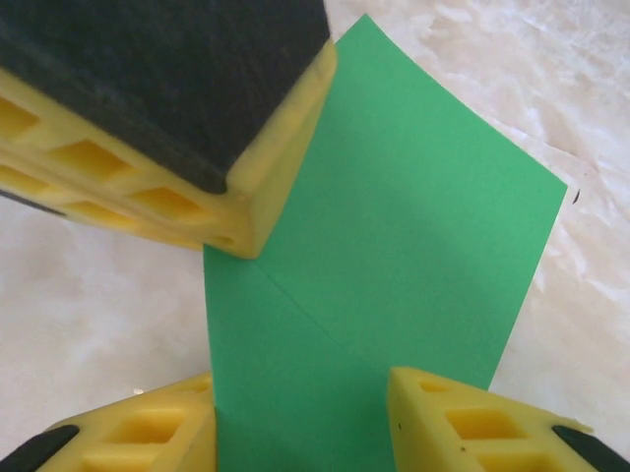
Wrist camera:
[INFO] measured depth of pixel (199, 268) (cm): 12.2
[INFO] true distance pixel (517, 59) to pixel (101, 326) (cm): 26.4
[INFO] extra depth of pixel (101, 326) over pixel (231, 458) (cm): 2.6
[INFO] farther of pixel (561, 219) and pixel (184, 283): pixel (561, 219)
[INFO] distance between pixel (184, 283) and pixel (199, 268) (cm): 0.6
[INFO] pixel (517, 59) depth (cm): 23.7
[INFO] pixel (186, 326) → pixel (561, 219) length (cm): 17.3
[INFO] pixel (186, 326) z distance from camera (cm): 11.4
